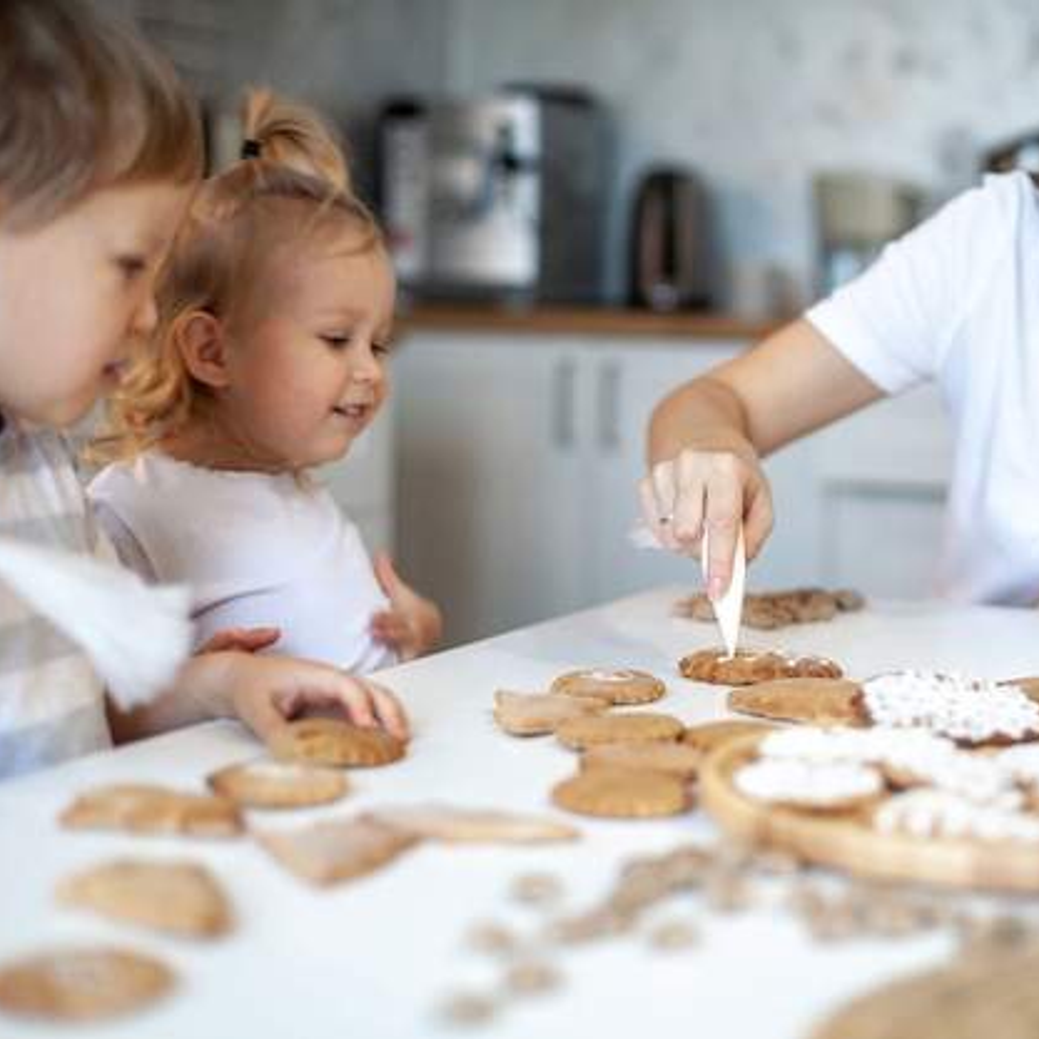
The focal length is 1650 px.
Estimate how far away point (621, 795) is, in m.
0.852
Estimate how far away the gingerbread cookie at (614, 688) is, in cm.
112.1
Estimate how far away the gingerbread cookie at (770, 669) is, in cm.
118.8
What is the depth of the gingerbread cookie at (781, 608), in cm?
145.1
